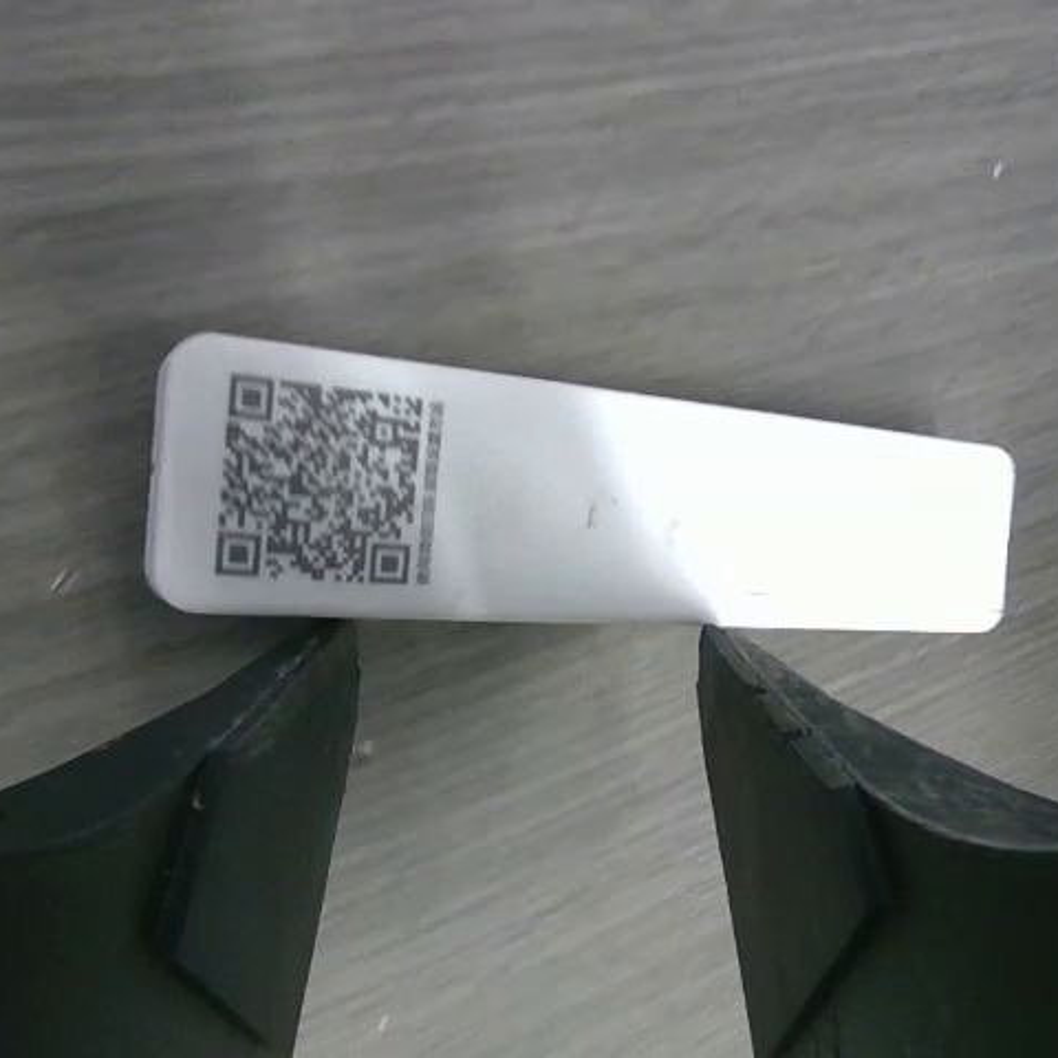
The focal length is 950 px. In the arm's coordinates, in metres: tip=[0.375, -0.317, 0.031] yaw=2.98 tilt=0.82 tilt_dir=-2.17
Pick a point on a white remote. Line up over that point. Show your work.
White remote: at (380, 486)
Where the gripper would land: (485, 626)
Offset right in the picture ≈ -0.024 m
Offset up in the picture ≈ 0.028 m
Picture right, in the arm's axes = (cos(yaw), sin(yaw)) = (cos(2.98), sin(2.98)) = (-0.987, 0.161)
Picture up, in the arm's axes = (-sin(yaw), cos(yaw)) = (-0.161, -0.987)
Move = offset right × picture right + offset up × picture up = -0.024 × (-0.987, 0.161) + 0.028 × (-0.161, -0.987) = (0.019, -0.032) m
Target = tip + move = (0.375, -0.317) + (0.019, -0.032) = (0.394, -0.349) m
Length of the move = √(0.019² + (-0.032)²) = 0.037 m
Lined up to begin with (within 0.02 m)? 0.037 ≥ 0.02, so no
